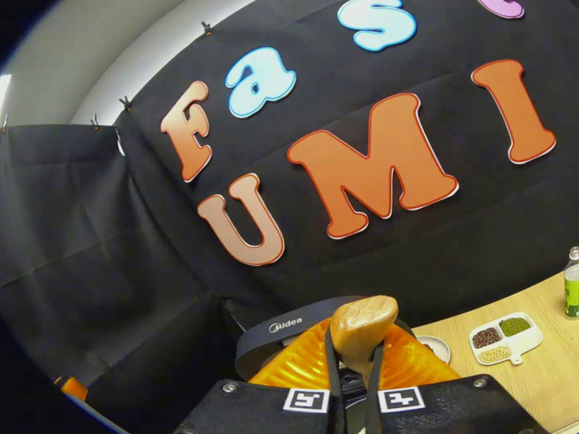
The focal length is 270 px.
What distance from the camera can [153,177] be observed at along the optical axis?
991 mm

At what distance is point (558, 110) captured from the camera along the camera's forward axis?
0.35 m

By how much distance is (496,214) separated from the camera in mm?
508

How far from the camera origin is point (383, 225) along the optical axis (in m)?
0.64

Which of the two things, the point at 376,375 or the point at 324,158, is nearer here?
the point at 376,375

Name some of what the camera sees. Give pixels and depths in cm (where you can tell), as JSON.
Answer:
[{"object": "open rice cooker", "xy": [284, 331], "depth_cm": 23.0}, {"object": "wooden spoon", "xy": [363, 326], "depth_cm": 10.3}, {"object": "green bottle", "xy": [578, 285]}]

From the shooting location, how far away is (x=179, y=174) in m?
0.91

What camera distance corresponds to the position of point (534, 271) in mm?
486

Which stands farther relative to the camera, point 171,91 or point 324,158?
point 171,91

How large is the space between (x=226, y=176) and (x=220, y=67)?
42.3cm

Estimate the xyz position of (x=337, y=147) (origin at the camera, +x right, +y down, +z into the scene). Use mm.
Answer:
(115, -198, 627)

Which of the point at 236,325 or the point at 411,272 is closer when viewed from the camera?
the point at 411,272

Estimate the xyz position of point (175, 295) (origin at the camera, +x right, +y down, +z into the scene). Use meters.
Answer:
(-0.448, 0.334, 0.888)

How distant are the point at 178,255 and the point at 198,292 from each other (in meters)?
0.19

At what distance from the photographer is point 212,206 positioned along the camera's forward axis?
880 millimetres

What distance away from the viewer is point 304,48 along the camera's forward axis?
59.8cm

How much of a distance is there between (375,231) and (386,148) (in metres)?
0.24

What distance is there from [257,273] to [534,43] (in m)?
1.26
